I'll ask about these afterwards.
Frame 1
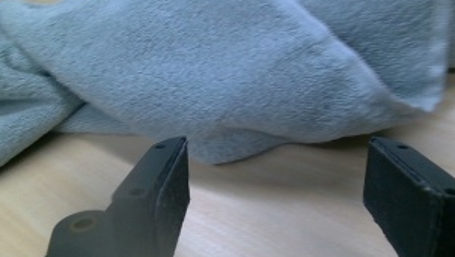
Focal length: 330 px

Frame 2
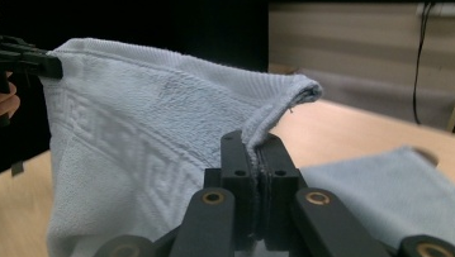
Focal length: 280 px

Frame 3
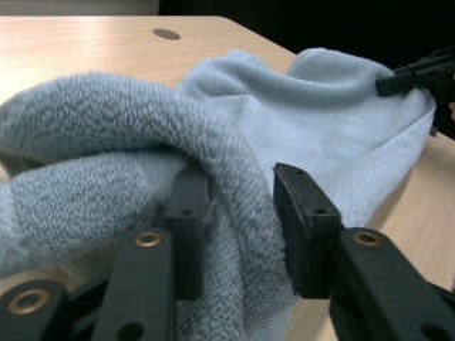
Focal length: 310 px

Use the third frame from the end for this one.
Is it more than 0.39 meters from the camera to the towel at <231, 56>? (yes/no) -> No.
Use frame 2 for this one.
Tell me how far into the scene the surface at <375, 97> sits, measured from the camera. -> 1.575 meters from the camera.
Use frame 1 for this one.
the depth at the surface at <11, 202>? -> About 0.202 meters.
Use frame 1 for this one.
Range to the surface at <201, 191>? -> Looks like 0.172 meters.
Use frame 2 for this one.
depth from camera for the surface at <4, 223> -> About 0.404 meters.
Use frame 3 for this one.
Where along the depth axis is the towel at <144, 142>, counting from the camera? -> The towel at <144, 142> sits about 0.102 meters away.
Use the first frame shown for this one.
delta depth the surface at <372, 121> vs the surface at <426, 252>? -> Close to 0.073 meters.
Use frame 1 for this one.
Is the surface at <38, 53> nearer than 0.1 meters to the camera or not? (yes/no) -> No.
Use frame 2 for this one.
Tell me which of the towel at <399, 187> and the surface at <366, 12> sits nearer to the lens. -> The towel at <399, 187> is nearer.
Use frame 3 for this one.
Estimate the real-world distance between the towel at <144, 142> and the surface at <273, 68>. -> Roughly 0.505 meters.
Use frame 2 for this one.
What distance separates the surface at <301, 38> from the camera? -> The surface at <301, 38> sits about 1.724 meters away.
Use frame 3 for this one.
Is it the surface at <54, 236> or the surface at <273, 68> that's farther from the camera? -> Probably the surface at <273, 68>.
